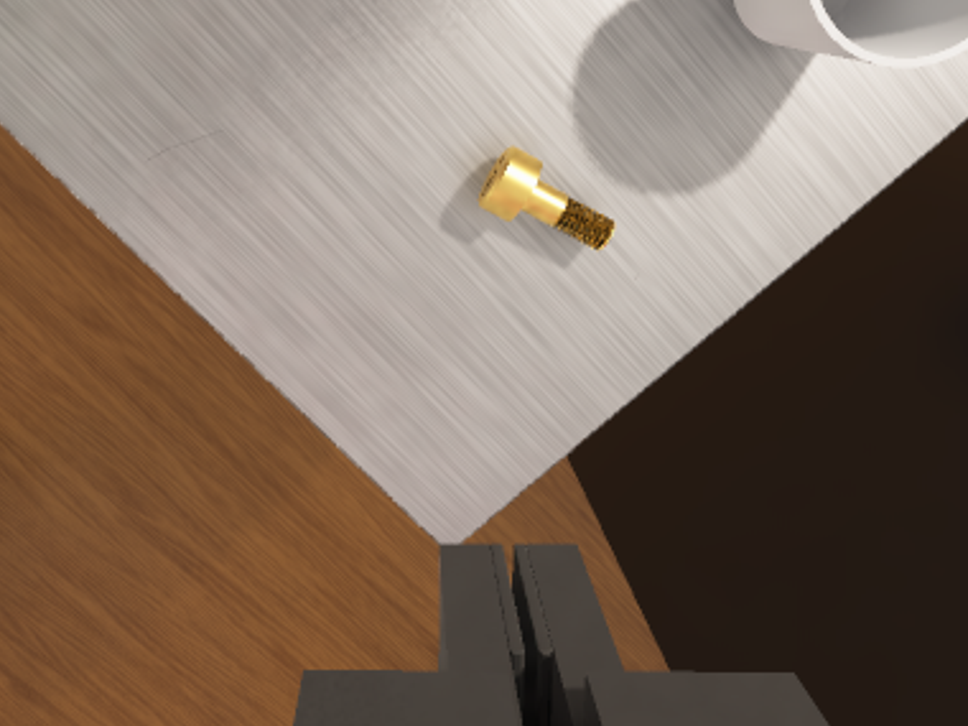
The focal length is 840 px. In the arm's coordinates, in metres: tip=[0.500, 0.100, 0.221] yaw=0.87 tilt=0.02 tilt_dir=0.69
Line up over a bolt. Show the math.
Bolt: pixel (541, 199)
Going straight down, the gripper lands at: (416, 208)
Offset right in the image ~ 0.054 m
Offset up in the image ~ 0.006 m
Image right, in the arm's axes = (cos(yaw), sin(yaw)) = (cos(0.87), sin(0.87)) = (0.645, 0.764)
Image up, in the arm's axes = (-sin(yaw), cos(yaw)) = (-0.764, 0.645)
Move = offset right * image right + offset up * image up = 0.054 * (0.645, 0.764) + 0.006 * (-0.764, 0.645) = (0.030, 0.045) m
New position = tip + move = (0.500, 0.100) + (0.030, 0.045) = (0.530, 0.145) m
Distance to move = sqrt(0.030**2 + 0.045**2) = 0.054 m
Lined up before the move (within 0.02 m)? 0.054 >= 0.02, so no
